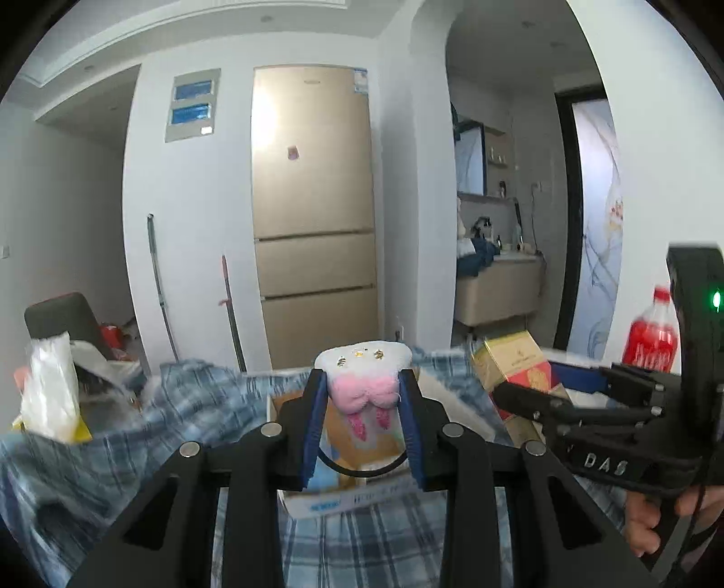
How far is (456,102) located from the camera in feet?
5.22

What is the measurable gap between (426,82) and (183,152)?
4.730 ft

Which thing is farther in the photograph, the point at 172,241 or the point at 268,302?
the point at 172,241

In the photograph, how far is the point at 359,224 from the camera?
1.16 metres

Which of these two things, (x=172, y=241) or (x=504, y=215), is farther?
(x=504, y=215)

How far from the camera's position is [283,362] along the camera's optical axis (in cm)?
122.4

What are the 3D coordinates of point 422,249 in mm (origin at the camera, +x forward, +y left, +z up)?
(1365, -307, 279)

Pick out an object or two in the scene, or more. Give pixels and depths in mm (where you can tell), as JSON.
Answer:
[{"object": "white bag", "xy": [50, 394]}, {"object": "red drink bottle", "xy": [652, 339]}, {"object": "small white plush toy", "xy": [364, 385], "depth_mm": 114}]

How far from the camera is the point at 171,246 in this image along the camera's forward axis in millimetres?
1348

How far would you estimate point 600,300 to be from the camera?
1.38 meters

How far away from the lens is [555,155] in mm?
1478

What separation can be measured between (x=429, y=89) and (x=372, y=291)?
1.14 metres

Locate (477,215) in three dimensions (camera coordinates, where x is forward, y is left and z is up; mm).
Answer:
(1881, -860, 667)

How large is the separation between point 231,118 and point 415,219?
49.40 inches

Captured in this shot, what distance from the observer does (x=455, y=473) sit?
60 millimetres

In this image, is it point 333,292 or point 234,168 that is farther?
point 234,168

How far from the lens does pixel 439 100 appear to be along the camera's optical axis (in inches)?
45.75

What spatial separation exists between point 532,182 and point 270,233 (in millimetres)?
1988
